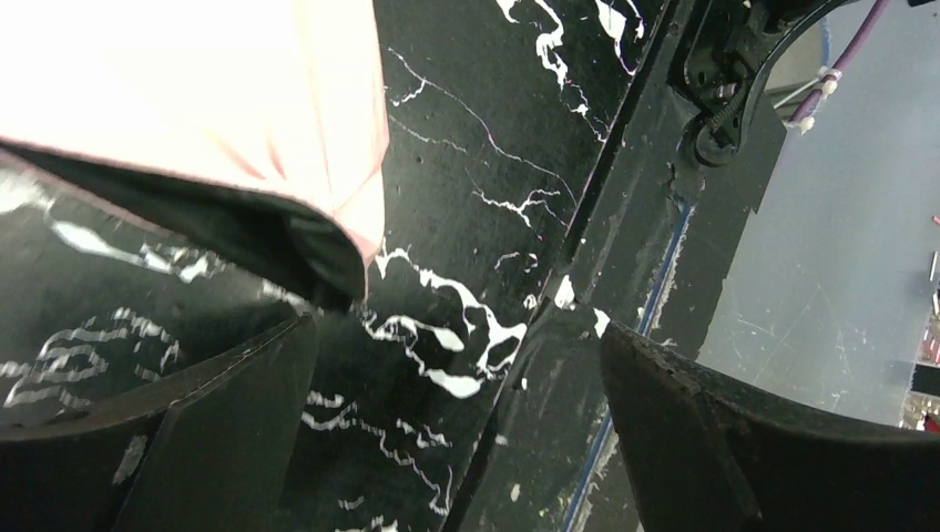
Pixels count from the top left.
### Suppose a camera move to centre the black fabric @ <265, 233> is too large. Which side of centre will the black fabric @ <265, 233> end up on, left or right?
right

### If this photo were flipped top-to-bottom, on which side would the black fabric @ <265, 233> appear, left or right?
left

